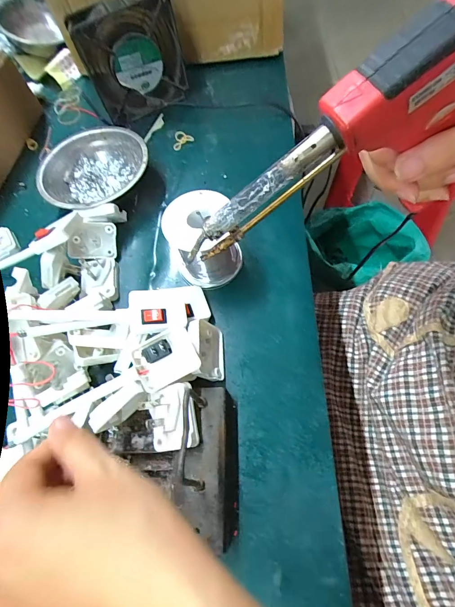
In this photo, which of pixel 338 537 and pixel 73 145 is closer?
pixel 338 537

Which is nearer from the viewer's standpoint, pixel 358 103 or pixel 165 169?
pixel 358 103

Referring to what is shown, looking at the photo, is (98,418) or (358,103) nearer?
(358,103)

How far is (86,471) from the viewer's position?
6.74 inches

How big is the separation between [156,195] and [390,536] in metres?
0.44

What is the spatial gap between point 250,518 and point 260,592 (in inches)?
1.68

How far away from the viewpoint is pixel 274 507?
0.25 meters

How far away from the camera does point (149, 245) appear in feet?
1.23

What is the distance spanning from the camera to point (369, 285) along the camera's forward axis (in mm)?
456

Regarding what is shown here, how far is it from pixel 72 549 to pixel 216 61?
1.942 ft

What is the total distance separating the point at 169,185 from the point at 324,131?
270 millimetres

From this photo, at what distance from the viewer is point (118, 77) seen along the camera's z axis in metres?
0.42

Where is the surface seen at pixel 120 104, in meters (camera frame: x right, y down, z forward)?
(-0.146, -0.271, 0.463)

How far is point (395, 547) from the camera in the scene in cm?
32.5

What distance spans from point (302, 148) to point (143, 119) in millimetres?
374

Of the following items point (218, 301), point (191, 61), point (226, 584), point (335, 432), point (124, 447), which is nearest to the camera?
point (226, 584)

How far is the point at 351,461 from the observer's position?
1.175ft

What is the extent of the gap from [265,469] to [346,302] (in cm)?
24.6

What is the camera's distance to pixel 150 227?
0.38m

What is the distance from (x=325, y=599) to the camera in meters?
0.22

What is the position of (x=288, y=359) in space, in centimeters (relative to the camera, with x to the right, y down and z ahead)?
(5.4, 5.0, 30.1)

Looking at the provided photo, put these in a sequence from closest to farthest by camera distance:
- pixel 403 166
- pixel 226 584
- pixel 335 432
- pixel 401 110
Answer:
pixel 226 584 → pixel 401 110 → pixel 403 166 → pixel 335 432

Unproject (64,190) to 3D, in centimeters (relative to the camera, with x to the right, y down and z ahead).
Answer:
(-19.5, -13.5, 40.7)
